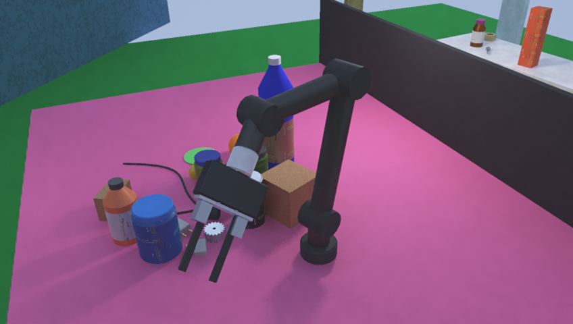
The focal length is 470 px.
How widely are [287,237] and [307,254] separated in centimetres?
9.5

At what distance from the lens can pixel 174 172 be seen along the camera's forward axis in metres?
1.26

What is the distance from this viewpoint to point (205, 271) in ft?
3.07

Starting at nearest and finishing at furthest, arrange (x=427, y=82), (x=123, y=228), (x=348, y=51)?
(x=123, y=228) → (x=427, y=82) → (x=348, y=51)

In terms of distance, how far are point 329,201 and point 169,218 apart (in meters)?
0.32

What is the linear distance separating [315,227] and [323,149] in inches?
6.13

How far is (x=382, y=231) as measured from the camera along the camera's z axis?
1.03 metres

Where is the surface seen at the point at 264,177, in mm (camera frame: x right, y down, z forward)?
(-50, 34, 1051)

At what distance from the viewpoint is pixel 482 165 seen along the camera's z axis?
1.25 metres

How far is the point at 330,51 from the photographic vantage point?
1908 mm

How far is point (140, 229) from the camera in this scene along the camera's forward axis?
911 millimetres

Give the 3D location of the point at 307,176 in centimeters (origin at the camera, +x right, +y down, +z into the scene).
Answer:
(4.8, 3.3, 105.0)

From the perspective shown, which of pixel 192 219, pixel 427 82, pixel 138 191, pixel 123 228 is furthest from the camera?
pixel 427 82

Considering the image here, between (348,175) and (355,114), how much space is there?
38.8cm

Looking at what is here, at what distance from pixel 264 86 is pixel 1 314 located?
1.57m

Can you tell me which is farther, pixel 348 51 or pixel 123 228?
pixel 348 51

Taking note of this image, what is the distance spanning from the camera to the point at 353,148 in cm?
136.2

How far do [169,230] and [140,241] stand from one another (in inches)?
2.45

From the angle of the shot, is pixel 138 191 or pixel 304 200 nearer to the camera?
pixel 304 200

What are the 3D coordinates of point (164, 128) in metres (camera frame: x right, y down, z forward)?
(-0.392, -0.108, 1.499)

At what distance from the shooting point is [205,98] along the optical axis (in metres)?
1.71

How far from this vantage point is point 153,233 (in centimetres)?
91.2

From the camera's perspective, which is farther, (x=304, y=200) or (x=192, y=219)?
(x=304, y=200)
